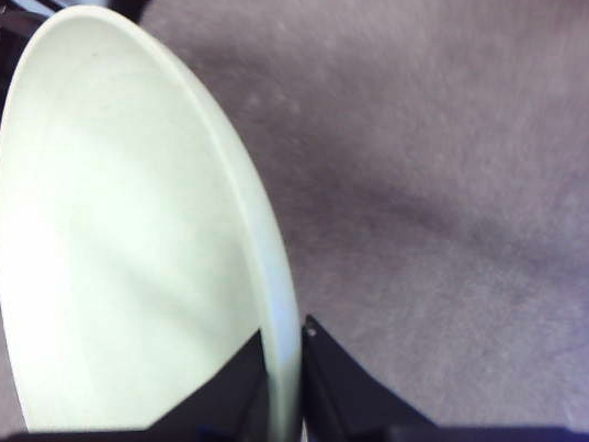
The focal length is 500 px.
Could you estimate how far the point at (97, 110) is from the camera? Roughly 18.4 centimetres from the viewpoint.
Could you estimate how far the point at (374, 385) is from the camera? Roughly 9.2 centimetres from the viewpoint.
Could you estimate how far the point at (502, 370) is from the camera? Roughly 22.4 centimetres from the viewpoint.
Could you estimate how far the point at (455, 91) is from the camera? Roughly 24.1 centimetres from the viewpoint.
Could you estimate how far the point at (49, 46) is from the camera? Roughly 17.4 centimetres from the viewpoint.
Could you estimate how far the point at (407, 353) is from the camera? Roughly 24.1 centimetres from the viewpoint.
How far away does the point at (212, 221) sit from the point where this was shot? 16.1 centimetres from the camera.
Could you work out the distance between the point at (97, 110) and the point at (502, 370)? It comes to 20.2 centimetres.
